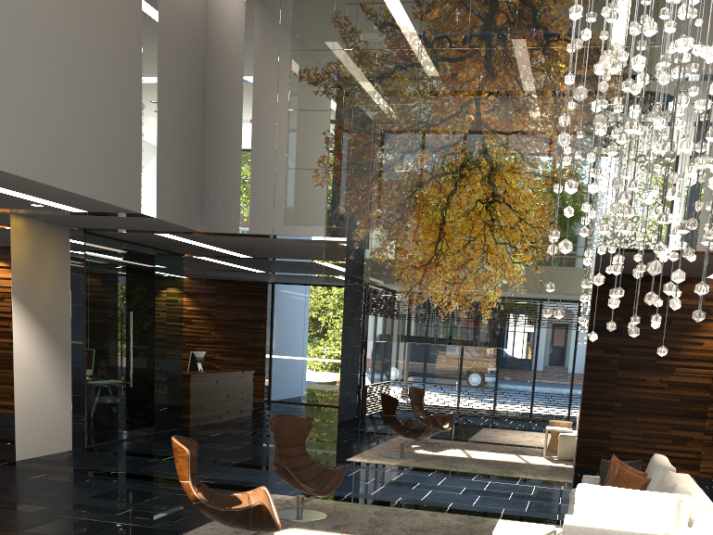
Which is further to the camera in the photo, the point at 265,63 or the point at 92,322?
the point at 92,322

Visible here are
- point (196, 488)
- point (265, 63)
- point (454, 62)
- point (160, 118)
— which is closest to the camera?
point (196, 488)

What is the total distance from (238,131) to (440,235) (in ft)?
9.95

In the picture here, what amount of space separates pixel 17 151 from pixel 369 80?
11.3 ft

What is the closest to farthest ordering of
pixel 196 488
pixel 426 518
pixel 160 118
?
pixel 196 488 < pixel 426 518 < pixel 160 118

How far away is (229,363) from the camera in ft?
63.6

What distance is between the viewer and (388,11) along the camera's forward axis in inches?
344

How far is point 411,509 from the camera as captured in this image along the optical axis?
25.4 ft

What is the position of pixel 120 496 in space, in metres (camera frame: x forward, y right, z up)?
(7.71, -2.34, -2.21)

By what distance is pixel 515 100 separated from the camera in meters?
8.31

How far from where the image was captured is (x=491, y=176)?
830 centimetres

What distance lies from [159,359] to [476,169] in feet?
21.1

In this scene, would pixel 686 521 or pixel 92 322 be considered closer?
pixel 686 521

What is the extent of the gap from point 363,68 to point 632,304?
5.26 meters

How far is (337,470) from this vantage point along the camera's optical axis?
7207 millimetres

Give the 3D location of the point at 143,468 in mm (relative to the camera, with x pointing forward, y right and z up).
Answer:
(9323, -2534, -2328)

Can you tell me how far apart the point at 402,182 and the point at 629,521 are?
4.73 meters

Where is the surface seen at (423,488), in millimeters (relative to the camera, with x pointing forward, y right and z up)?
(8995, 763, -2501)

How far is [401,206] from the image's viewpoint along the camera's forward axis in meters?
8.53

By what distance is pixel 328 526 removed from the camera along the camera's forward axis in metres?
6.85

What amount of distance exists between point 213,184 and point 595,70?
7558 millimetres

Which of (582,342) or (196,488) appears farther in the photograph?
(582,342)

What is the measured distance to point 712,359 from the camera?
11058 mm
